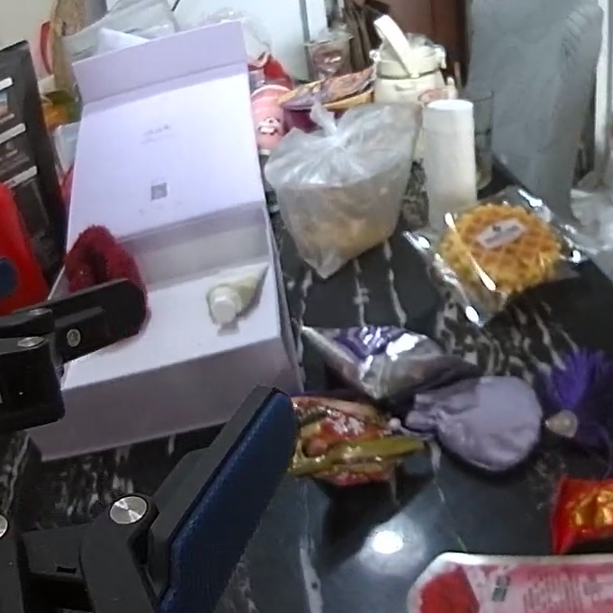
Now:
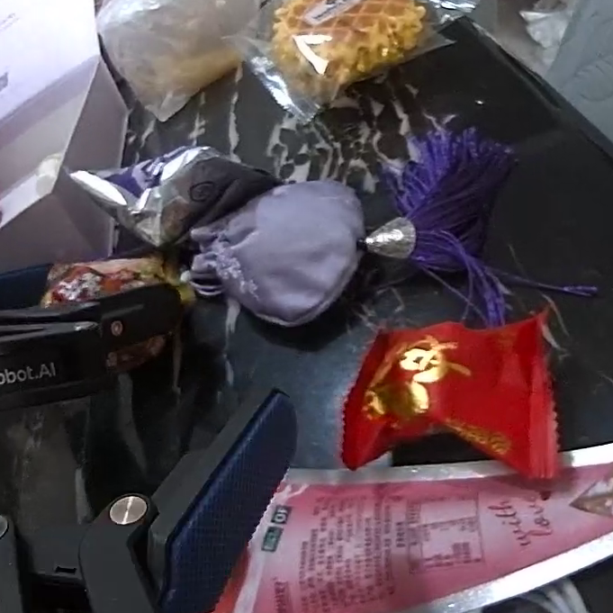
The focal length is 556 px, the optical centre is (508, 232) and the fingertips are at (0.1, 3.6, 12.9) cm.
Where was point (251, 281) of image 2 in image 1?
[471, 439]
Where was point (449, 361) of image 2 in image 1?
out of view
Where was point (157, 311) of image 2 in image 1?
[408, 451]
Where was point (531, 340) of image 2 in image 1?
out of view
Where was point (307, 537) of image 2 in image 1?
[526, 592]
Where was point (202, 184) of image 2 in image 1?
[433, 369]
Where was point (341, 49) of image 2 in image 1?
[507, 273]
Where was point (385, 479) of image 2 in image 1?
[569, 561]
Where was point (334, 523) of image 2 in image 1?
[543, 584]
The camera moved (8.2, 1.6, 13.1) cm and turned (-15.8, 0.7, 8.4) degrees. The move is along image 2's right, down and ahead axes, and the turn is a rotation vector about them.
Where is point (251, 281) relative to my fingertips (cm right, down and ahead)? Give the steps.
Match in image 1: (471, 439)
Lens distortion: too large to triangulate
Estimated depth ≈ 19.1 cm
Right of the camera ≈ -9.6 cm
Down from the camera ≈ 1.8 cm
Offset = (right, down, depth) − fingertips = (-9.6, 1.8, 19.1) − (0.1, 3.6, 12.9) = (-9.7, -1.8, 6.2) cm
Between the fingers? no
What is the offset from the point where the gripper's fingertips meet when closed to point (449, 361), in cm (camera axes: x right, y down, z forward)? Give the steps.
Match in image 1: out of view, so can't triangulate
Estimated depth ≈ 14.2 cm
Right of the camera = (x − centre x) × depth / focal length = (449 − 508) × 14.2 / 556 = -1.5 cm
Down from the camera = (y − centre y) × depth / focal length = (361 − 232) × 14.2 / 556 = 3.3 cm
Offset = (right, down, depth) − fingertips = (-1.5, 3.3, 14.2) − (0.1, 3.6, 12.9) = (-1.6, -0.3, 1.3) cm
Between the fingers? maybe
